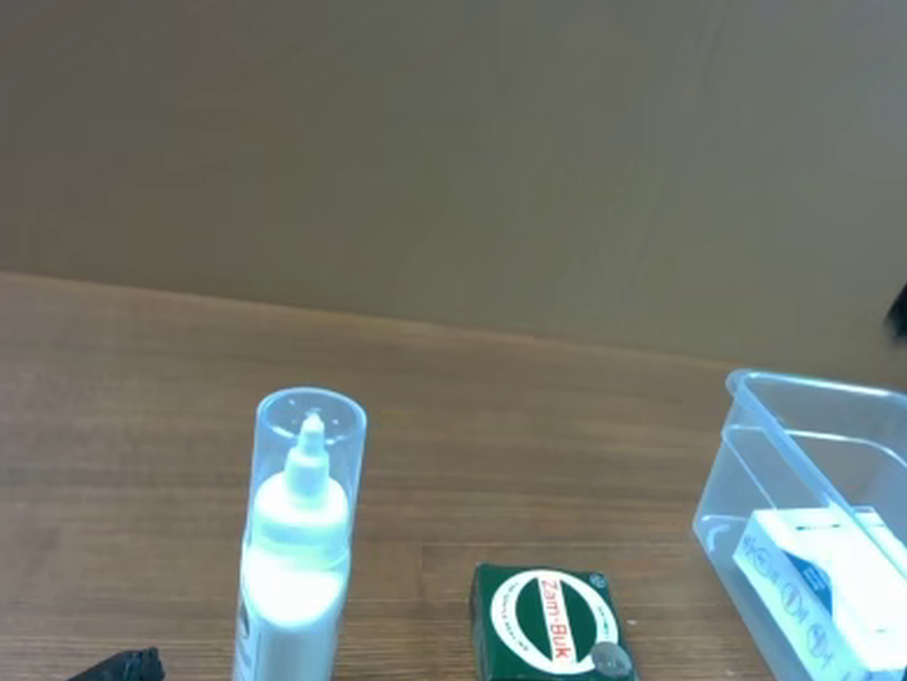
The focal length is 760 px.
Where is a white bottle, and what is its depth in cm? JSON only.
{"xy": [297, 532], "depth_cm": 20.3}
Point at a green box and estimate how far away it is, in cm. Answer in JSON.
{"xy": [558, 675], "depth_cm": 29.9}
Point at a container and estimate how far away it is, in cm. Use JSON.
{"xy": [838, 446], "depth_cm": 44.9}
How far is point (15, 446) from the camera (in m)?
0.374
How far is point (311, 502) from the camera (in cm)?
20.3
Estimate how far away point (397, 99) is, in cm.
51.9
